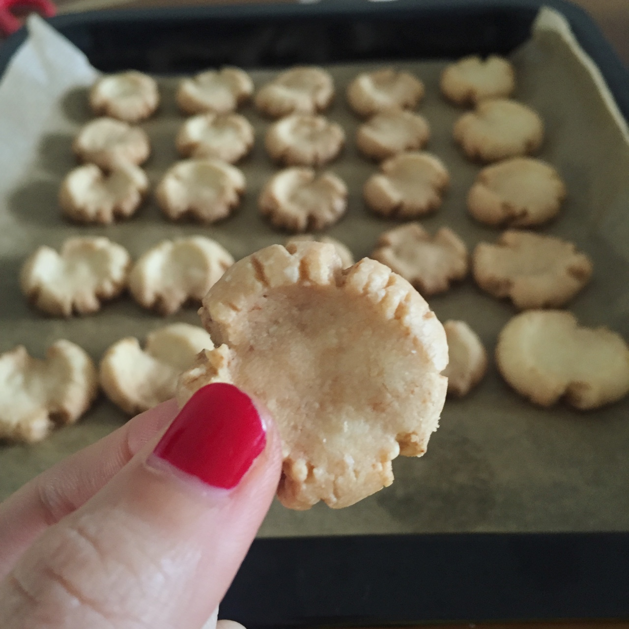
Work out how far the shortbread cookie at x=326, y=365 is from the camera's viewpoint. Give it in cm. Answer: 13.8 cm
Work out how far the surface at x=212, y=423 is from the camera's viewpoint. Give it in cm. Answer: 13.0 cm
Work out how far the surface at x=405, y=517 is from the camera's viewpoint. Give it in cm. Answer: 20.5 cm
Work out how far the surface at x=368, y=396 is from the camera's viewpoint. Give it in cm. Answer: 13.8 cm
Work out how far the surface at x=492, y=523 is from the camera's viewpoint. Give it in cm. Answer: 20.2 cm
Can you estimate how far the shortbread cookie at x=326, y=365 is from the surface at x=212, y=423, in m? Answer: 0.020 m
